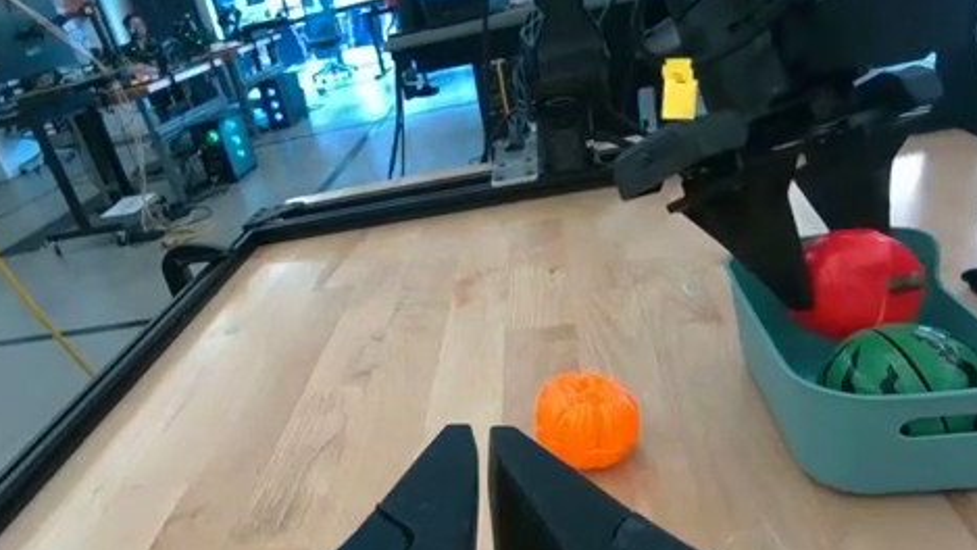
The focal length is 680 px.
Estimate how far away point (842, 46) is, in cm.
29.2
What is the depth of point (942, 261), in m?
0.44
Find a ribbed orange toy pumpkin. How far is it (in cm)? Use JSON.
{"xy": [588, 411], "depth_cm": 32.7}
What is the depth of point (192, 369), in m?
0.55
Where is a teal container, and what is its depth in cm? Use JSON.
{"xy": [850, 448], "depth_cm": 27.5}
